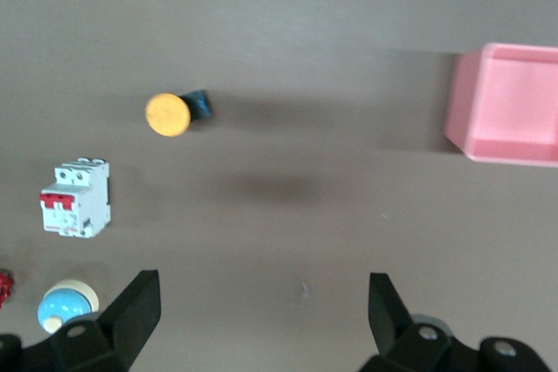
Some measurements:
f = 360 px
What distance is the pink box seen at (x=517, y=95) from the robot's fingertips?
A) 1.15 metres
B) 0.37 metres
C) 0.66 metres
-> B) 0.37 metres
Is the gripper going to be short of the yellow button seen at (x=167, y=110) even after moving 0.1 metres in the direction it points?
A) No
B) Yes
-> B) Yes
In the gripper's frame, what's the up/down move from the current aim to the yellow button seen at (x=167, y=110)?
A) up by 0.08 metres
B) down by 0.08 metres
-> A) up by 0.08 metres
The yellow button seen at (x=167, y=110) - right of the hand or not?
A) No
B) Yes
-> A) No
